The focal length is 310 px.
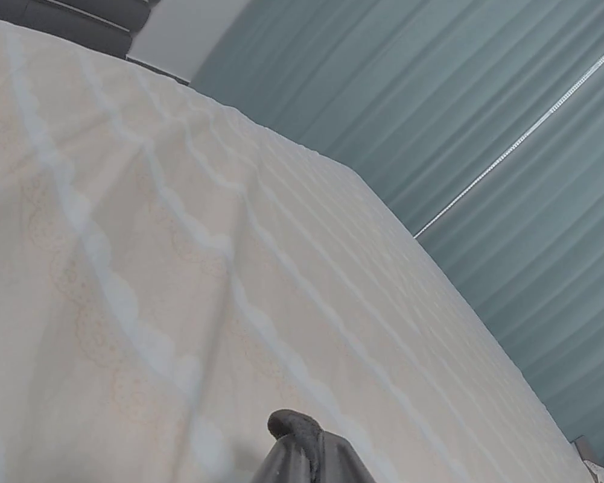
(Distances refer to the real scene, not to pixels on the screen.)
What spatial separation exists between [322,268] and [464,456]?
228 mm

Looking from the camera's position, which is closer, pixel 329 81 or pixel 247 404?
pixel 247 404

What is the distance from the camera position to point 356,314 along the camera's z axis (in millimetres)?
279

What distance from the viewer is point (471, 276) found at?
3.945 ft

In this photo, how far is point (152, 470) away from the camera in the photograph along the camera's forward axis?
0.269ft

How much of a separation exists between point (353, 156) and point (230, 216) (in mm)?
1256

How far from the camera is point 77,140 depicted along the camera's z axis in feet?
0.581

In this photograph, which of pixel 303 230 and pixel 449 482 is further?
pixel 303 230

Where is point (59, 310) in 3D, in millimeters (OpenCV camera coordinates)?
(-93, 24, 100)

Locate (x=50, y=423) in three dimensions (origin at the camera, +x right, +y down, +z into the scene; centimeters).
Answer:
(-7.9, 5.3, 7.1)

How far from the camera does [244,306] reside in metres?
0.181

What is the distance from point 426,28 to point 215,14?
1.154 meters

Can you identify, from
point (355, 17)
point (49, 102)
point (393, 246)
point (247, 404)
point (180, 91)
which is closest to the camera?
point (247, 404)

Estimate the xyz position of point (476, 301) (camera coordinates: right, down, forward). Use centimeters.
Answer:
(73.9, 24.0, 120.0)

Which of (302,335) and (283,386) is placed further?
(302,335)

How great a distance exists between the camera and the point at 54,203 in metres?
0.132

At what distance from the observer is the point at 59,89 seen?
0.658 feet

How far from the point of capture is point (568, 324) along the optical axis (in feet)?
3.423

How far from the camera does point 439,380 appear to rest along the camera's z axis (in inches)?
12.13

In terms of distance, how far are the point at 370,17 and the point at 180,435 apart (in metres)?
1.706

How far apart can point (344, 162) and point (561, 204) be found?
37.29 inches

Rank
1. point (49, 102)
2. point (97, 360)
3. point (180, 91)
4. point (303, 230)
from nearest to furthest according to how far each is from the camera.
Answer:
1. point (97, 360)
2. point (49, 102)
3. point (303, 230)
4. point (180, 91)

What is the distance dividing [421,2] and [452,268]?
1.212 meters
